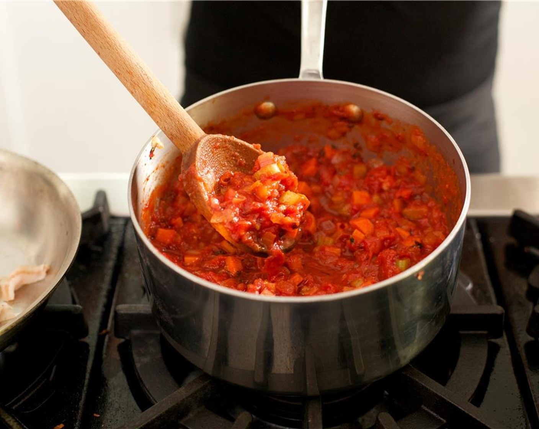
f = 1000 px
Q1. Give me a length estimate for the frying pan rim at (327, 296).
A: 93 mm B: 43 mm C: 200 mm D: 431 mm
A1. C

Q2. For this image, determine the depth of the frying pan rim at (327, 296).
A: 374 mm B: 571 mm
A2. B

